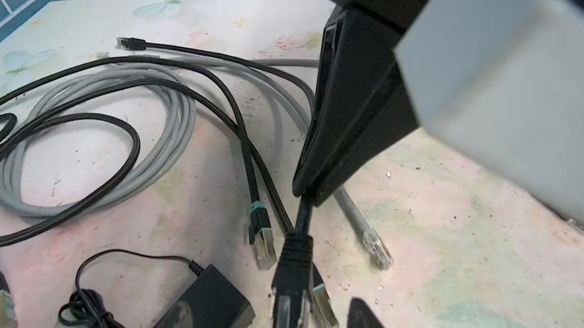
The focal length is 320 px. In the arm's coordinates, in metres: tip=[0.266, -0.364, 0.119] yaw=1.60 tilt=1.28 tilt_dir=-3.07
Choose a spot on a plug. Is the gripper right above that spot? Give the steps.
Plug: pixel (284, 325)
Going straight down, the gripper lands at: (266, 320)
Offset right in the picture: about 0.006 m
Offset up in the picture: about -0.001 m
Picture right, in the arm's axes = (cos(yaw), sin(yaw)) = (cos(1.60), sin(1.60)) = (-0.029, 1.000)
Picture up, in the arm's axes = (-sin(yaw), cos(yaw)) = (-1.000, -0.029)
Move = offset right * picture right + offset up * picture up = 0.006 * (-0.029, 1.000) + (-0.001) * (-1.000, -0.029) = (0.001, 0.006) m
Target = tip + move = (0.266, -0.364) + (0.001, 0.006) = (0.267, -0.358) m
Length of the move = sqrt(0.001^2 + 0.006^2) = 0.006 m
Lined up (within 0.02 m)? 0.006 < 0.02, so yes
